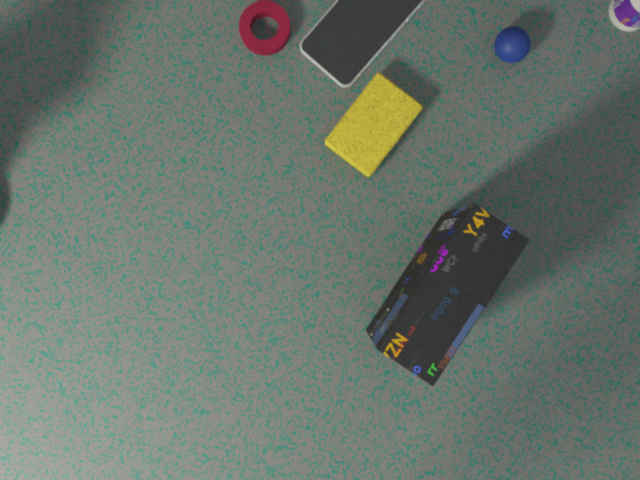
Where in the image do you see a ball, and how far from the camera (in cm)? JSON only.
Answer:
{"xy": [512, 44], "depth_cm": 87.5}

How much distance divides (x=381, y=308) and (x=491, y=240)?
20.2 cm

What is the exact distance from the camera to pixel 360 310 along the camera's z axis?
0.909 m

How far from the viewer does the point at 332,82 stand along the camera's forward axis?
913 mm

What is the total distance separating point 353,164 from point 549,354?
30.9 cm

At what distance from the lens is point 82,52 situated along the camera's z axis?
2.998 ft

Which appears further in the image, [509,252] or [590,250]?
[590,250]

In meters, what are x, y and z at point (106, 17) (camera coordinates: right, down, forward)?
(-0.243, -0.253, 0.914)

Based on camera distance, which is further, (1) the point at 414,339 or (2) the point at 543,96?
(2) the point at 543,96

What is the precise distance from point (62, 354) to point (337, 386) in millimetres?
313

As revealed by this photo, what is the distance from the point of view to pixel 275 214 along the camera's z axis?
2.989 feet

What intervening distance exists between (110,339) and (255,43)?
37.1cm

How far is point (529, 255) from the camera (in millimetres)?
910

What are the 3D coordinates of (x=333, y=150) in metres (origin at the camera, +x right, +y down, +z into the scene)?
(0.015, -0.100, 0.897)

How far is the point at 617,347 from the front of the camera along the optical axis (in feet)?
2.982

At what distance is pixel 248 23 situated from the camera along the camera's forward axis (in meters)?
0.895

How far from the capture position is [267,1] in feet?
2.938
